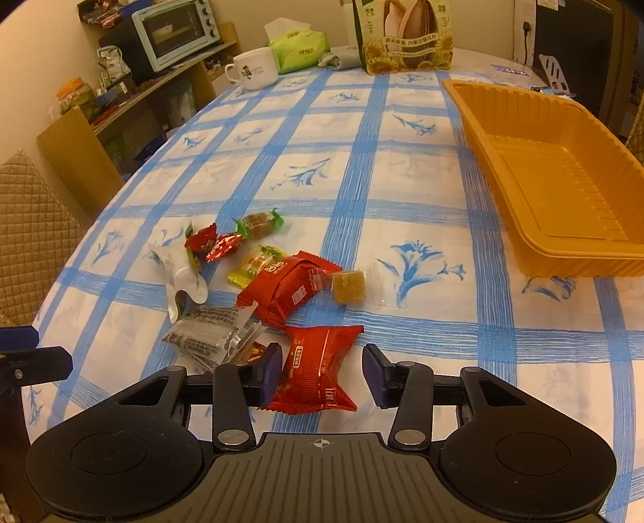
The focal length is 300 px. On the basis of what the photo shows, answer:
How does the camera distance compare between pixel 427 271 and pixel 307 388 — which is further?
pixel 427 271

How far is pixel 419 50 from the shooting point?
1.456 ft

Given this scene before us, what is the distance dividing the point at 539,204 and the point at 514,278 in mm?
107

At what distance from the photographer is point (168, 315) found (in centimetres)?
23.5

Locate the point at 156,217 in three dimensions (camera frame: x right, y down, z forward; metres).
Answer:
(-0.201, -0.075, 0.326)

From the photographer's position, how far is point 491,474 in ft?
0.136

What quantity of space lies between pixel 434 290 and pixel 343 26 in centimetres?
129.0

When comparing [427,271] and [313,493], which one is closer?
[313,493]

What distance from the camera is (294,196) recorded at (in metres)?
0.293

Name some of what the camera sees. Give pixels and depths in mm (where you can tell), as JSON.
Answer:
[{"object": "clear seaweed pack", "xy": [209, 334]}, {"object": "red snack packet", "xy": [318, 370], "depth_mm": 155}, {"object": "yellow jelly cube", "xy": [348, 286], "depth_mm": 201}, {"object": "orange tray", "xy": [503, 133], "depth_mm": 301}, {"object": "larger red packet", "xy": [288, 288], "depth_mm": 201}]

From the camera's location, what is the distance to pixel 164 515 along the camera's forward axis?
0.033 metres

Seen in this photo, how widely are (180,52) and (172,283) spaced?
1245mm

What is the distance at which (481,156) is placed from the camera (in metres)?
0.242

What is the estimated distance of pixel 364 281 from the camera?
0.663 feet

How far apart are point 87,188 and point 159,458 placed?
116.9 centimetres

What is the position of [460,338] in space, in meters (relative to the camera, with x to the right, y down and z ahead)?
(0.092, 0.040, 0.181)

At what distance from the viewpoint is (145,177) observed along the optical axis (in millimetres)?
408
